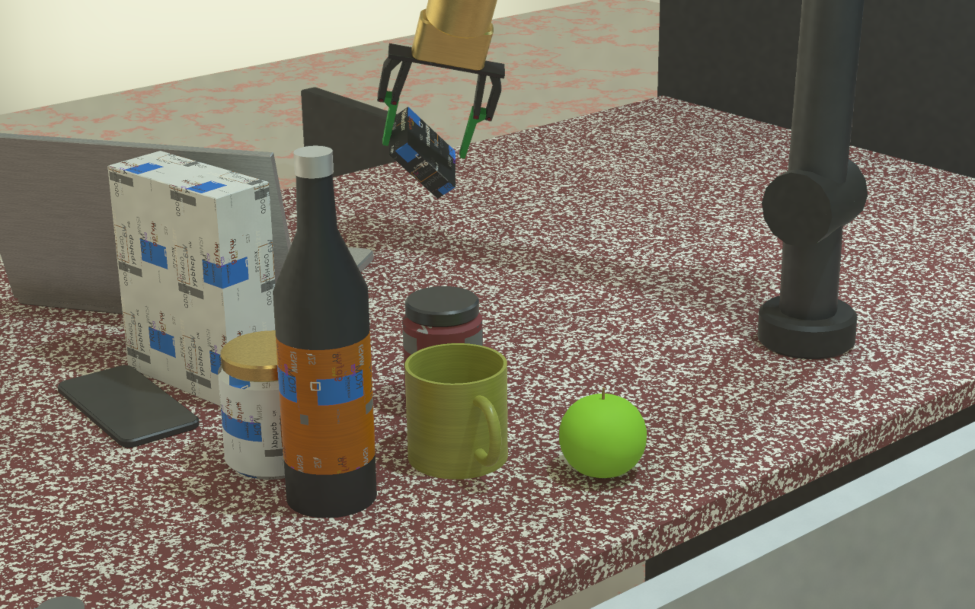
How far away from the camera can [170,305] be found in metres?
1.576

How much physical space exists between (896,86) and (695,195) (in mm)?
339

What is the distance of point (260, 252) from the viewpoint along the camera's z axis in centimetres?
153.9

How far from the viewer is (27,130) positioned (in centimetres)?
568.9

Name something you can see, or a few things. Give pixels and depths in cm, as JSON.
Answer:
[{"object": "phone", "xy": [128, 406], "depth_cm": 155.5}, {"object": "box", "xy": [190, 265], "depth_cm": 153.7}]

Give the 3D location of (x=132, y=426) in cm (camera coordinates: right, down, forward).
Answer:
(-32.1, 11.1, 151.5)

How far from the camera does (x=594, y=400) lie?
4.633 feet

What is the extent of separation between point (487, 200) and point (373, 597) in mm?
942

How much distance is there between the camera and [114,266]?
5.730 ft

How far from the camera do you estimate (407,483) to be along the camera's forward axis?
4.676 feet

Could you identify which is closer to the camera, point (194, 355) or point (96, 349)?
point (194, 355)

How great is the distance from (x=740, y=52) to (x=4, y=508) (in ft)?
4.630

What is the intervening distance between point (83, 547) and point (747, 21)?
142.5 centimetres

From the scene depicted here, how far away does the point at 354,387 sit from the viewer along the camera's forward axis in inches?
52.67

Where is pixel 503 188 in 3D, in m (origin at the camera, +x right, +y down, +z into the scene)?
(0.021, -0.151, 2.172)

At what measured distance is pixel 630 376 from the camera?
5.321ft

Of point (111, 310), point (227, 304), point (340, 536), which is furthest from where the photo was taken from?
point (111, 310)

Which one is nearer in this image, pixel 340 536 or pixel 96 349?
pixel 340 536
